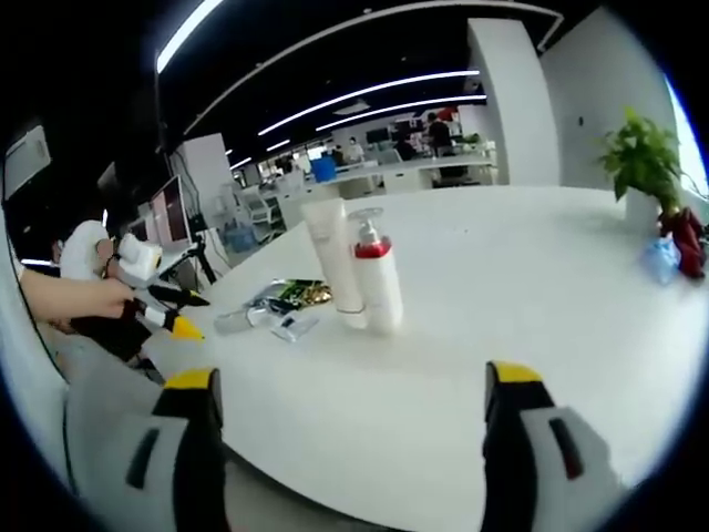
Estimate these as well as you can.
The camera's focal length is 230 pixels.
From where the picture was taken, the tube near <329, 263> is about 29 centimetres away.
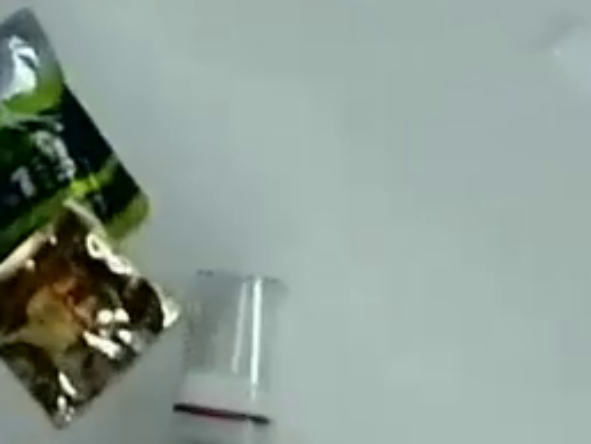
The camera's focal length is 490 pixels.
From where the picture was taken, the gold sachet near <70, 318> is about 15 centimetres away.
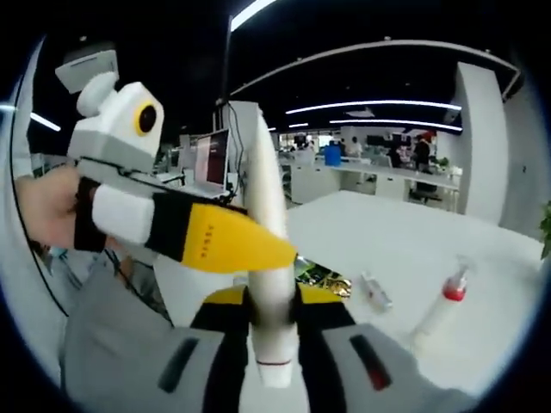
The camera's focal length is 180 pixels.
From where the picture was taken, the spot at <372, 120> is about 473 centimetres away.
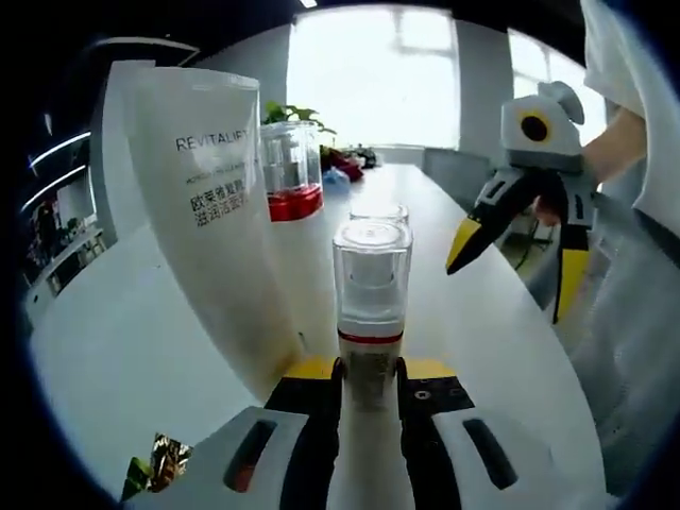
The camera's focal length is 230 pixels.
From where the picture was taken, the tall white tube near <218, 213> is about 5 centimetres away.
